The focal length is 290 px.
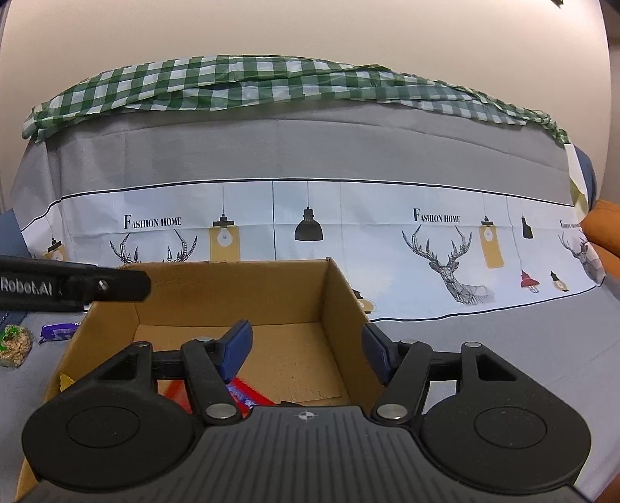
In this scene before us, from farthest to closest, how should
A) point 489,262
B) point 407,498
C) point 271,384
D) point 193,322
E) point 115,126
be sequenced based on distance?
point 489,262
point 115,126
point 193,322
point 271,384
point 407,498

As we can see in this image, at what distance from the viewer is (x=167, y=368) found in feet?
0.270

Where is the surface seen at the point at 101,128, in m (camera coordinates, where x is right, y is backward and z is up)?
(-0.435, -0.453, 0.277)

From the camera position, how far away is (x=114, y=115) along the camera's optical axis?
0.453 meters

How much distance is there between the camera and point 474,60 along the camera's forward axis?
0.633m

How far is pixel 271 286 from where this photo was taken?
0.369 meters

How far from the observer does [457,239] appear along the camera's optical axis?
606mm

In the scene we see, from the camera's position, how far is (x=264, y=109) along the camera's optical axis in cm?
51.9

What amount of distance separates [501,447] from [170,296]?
381 mm

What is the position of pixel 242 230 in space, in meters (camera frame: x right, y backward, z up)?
(-0.125, -0.553, 0.056)

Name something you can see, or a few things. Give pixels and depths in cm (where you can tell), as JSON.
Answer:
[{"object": "deer-print cloth", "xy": [446, 248], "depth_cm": 59.8}, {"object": "round grain snack", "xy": [14, 344]}, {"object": "green checked cloth", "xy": [271, 81], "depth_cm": 50.8}]

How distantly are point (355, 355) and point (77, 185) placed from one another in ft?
2.041

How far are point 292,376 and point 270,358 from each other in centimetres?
4.0

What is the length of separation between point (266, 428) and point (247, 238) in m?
0.520

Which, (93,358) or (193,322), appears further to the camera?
(193,322)

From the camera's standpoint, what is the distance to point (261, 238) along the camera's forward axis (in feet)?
1.829

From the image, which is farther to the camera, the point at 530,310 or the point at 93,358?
the point at 530,310

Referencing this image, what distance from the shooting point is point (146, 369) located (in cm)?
7.0
